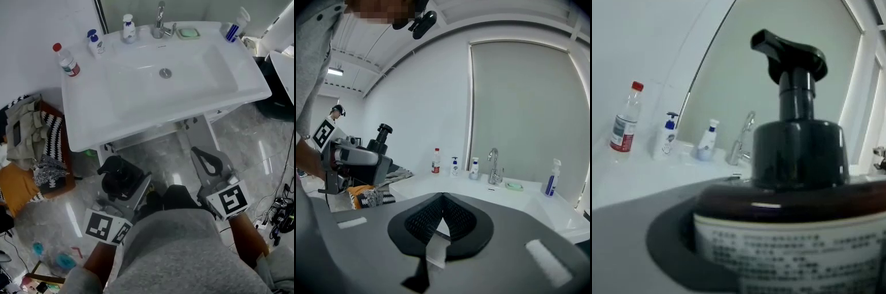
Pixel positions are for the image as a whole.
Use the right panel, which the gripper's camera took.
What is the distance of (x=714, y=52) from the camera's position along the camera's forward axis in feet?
2.48

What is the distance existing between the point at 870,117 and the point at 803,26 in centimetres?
200.8

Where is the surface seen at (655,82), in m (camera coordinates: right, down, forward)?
(-0.329, -0.217, 0.562)

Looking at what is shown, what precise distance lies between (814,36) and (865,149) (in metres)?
2.09

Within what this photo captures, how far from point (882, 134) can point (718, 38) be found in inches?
130.13

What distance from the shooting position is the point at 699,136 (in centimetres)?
90.7

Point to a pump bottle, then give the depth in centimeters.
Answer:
(795, 165), 8.1 centimeters

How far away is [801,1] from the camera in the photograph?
76.8cm

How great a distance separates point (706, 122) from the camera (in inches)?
35.23

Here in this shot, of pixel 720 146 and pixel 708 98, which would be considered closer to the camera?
pixel 708 98

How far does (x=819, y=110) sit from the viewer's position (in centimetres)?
124.7

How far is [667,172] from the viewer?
517mm

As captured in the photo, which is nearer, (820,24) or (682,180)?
(682,180)

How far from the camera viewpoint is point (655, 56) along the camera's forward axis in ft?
1.72

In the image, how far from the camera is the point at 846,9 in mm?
937

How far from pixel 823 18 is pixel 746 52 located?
86.6cm

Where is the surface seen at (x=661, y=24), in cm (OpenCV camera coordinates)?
(-33.1, -42.0, 47.8)

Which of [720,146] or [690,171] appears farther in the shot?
[720,146]
